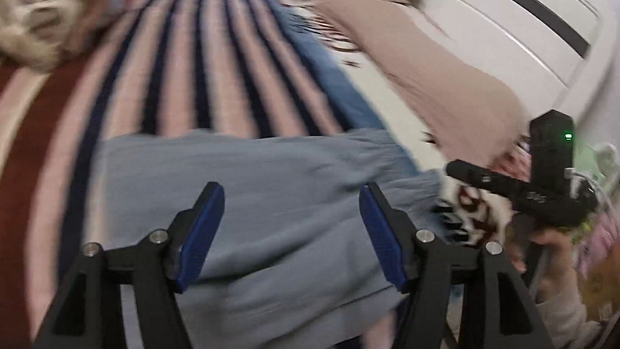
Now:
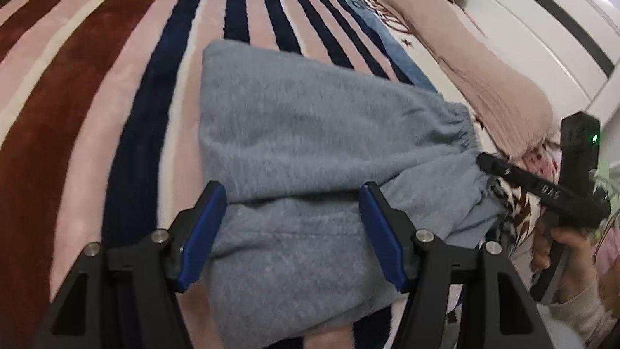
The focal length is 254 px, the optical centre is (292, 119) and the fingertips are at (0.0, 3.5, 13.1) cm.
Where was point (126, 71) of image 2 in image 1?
[55, 166]
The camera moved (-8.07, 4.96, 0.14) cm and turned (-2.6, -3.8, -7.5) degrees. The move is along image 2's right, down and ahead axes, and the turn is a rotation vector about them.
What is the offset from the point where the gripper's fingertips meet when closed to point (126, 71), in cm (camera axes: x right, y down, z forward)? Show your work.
In image 1: (55, 166)
Lens distortion: too large to triangulate
Depth ≈ 18.2 cm
Right of the camera ≈ -14.3 cm
Down from the camera ≈ -4.1 cm
Offset = (right, down, depth) - fingertips = (-14.3, -4.1, 18.2) - (0.0, 3.5, 13.1) = (-14.3, -7.6, 5.1) cm
Between the fingers? no
